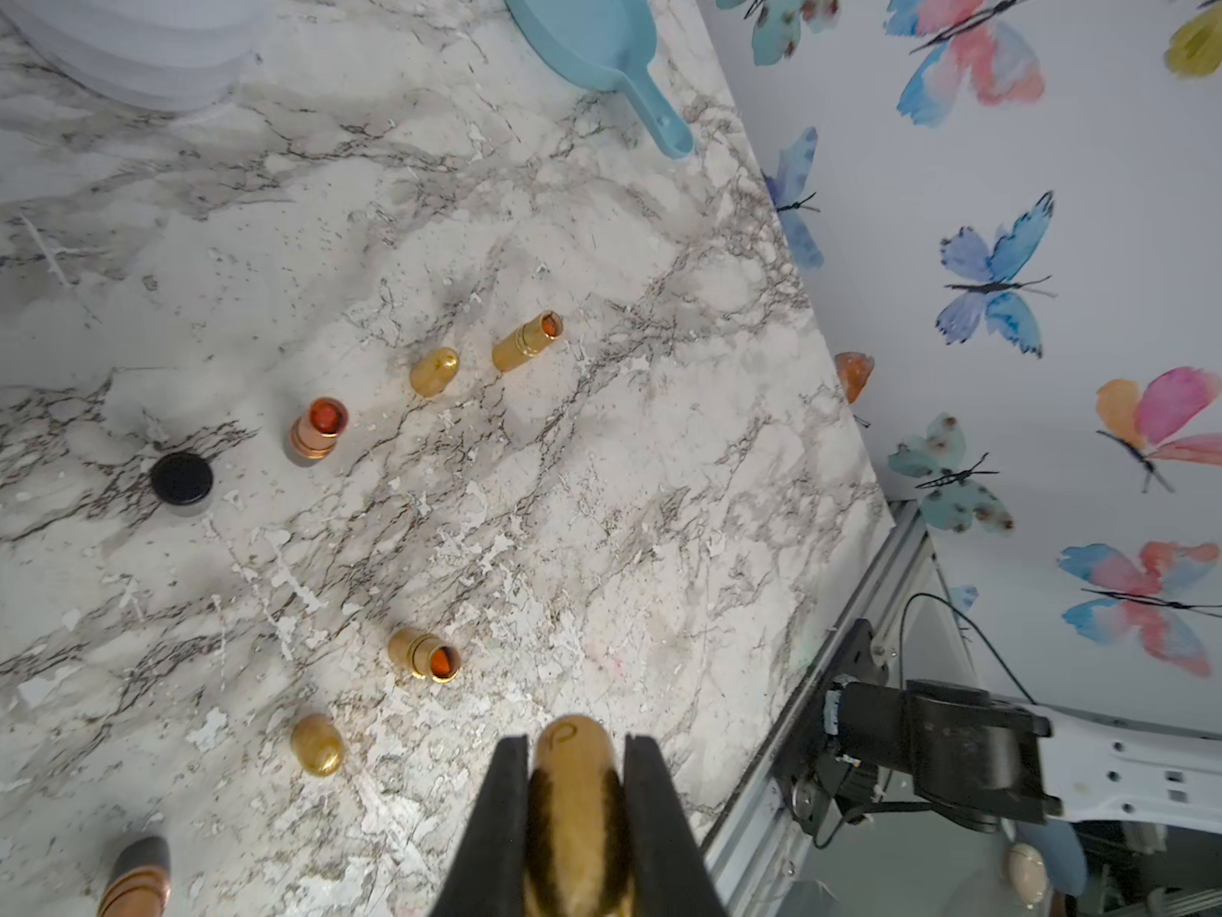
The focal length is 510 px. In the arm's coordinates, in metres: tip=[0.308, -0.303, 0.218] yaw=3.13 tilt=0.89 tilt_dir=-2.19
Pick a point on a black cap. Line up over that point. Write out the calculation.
Black cap: pixel (183, 472)
Where the gripper would land: (565, 758)
Offset right in the picture ≈ -0.069 m
Offset up in the picture ≈ 0.071 m
Picture right, in the arm's axes = (cos(yaw), sin(yaw)) = (cos(3.13), sin(3.13)) = (-1.000, 0.012)
Picture up, in the arm's axes = (-sin(yaw), cos(yaw)) = (-0.012, -1.000)
Move = offset right × picture right + offset up × picture up = -0.069 × (-1.000, 0.012) + 0.071 × (-0.012, -1.000) = (0.068, -0.072) m
New position = tip + move = (0.308, -0.303) + (0.068, -0.072) = (0.376, -0.375) m
Length of the move = √(0.068² + (-0.072)²) = 0.099 m
Lined up before the move (within 0.02 m)? 0.099 ≥ 0.02, so no
